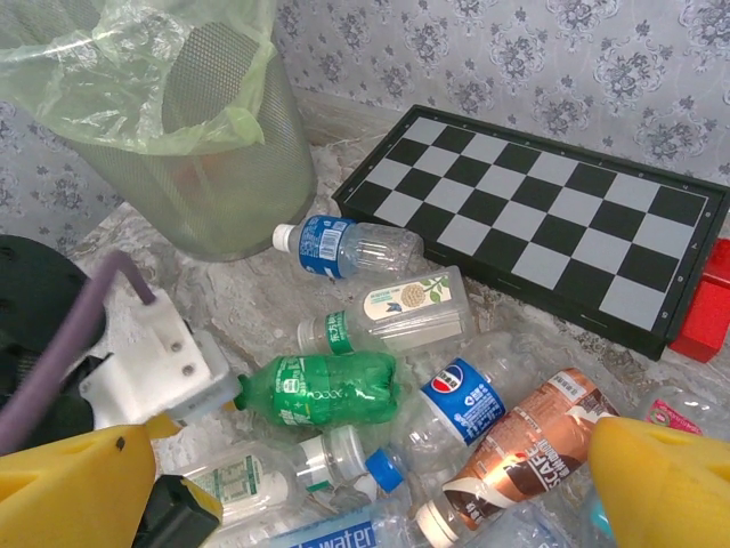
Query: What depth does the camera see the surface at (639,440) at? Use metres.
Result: 0.078
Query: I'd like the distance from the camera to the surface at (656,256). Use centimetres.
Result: 39.0
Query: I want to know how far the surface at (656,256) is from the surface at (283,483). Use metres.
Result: 0.368
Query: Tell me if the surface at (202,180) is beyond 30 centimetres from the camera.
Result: Yes
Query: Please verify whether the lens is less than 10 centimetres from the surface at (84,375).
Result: No
